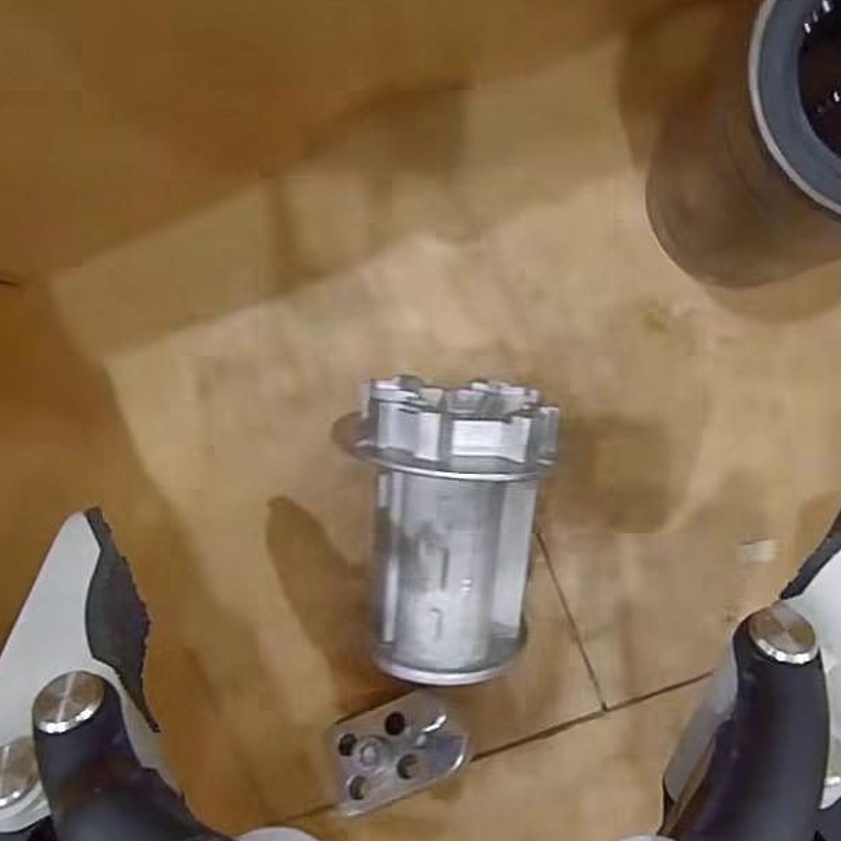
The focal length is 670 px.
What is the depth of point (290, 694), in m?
0.20
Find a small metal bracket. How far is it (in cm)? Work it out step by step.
Location: (410, 743)
Edges: (333, 776), (459, 723)
Span in the image = √((459 - 333)² + (776 - 723)²) = 137 px
True span ≈ 3.6 cm
Depth = focal length · true span / span in the image = 670 · 3.6 / 137 = 17.6 cm
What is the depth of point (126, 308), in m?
0.18
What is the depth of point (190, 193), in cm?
17.0
